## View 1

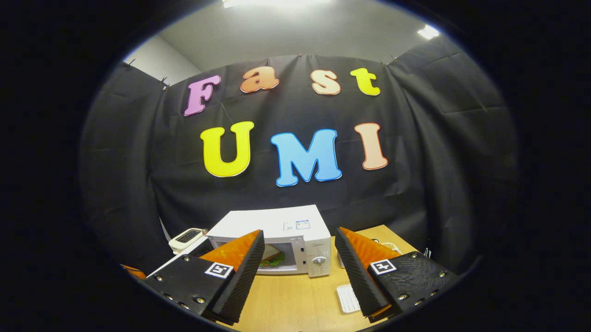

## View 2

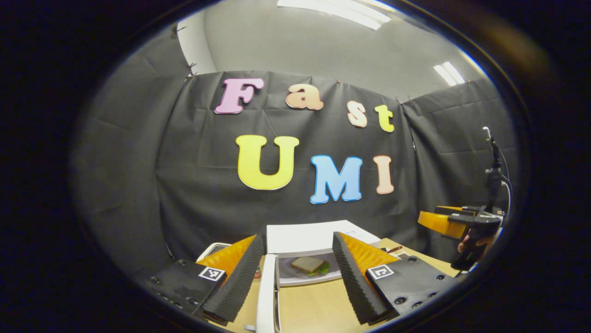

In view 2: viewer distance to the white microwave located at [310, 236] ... 527 millimetres
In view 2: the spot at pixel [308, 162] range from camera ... 850 millimetres
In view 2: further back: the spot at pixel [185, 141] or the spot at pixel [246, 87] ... the spot at pixel [246, 87]
